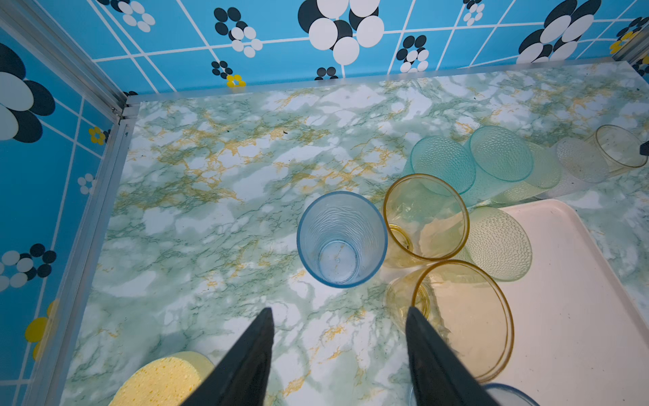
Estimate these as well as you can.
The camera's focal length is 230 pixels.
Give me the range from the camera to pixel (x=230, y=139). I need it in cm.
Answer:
Approximately 41.1cm.
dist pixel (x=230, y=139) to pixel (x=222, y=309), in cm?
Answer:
Just about 26.1cm.
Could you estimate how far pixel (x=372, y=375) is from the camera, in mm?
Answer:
Estimated at 280mm.
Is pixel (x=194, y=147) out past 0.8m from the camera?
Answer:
no
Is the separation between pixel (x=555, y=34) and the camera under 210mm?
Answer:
no
